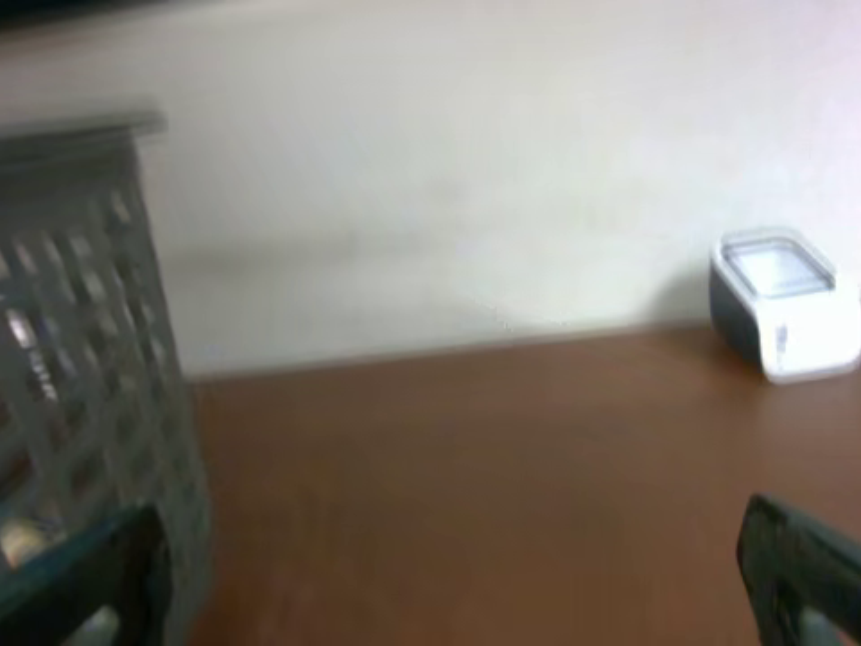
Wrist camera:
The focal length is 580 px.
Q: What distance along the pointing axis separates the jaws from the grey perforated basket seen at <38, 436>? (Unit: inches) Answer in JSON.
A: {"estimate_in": 4.3}
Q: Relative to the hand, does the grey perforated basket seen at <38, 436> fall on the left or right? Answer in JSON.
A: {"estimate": "left"}
